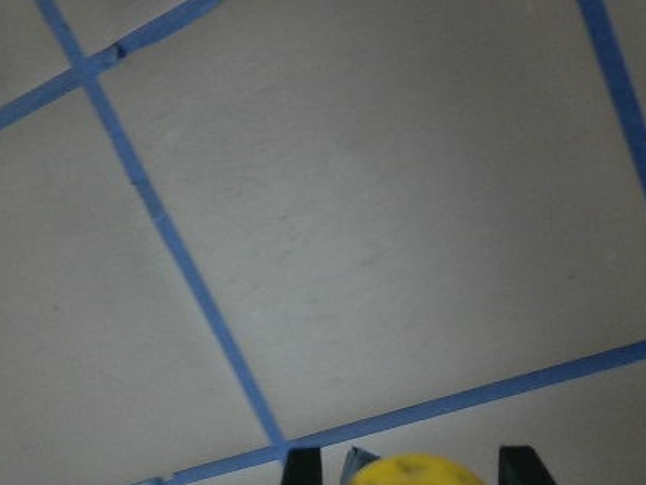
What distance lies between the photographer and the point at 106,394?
0.449 m

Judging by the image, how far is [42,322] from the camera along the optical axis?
1.451 ft

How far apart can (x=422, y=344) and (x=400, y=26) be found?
0.163 meters

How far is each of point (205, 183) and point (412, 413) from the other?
0.553 feet

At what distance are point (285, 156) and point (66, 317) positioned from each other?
6.96 inches

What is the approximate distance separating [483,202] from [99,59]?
0.680 feet

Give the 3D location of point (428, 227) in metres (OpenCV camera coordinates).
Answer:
(0.052, -0.008, 0.354)

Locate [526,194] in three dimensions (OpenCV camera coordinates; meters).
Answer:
(0.097, -0.023, 0.335)

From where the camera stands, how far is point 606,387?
0.359m

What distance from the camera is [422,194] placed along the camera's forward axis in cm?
34.9

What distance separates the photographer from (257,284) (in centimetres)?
39.2

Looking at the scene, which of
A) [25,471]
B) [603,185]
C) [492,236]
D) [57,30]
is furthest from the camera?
[25,471]

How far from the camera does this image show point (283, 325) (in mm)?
397

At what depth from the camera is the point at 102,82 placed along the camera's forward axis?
374mm

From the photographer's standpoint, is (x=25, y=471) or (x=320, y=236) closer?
(x=320, y=236)

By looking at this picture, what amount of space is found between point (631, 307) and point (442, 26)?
0.162 meters

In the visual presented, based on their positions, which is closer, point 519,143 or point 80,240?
point 519,143

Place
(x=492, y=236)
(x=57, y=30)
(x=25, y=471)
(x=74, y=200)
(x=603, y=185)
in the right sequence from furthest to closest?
(x=25, y=471) → (x=74, y=200) → (x=57, y=30) → (x=492, y=236) → (x=603, y=185)

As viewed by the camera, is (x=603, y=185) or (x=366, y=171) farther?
(x=366, y=171)

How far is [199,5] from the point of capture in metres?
0.346

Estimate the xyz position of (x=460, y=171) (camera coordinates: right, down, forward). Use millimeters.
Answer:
(66, -34, 340)

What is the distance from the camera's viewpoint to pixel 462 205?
1.134ft

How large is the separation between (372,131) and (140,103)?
4.82 inches
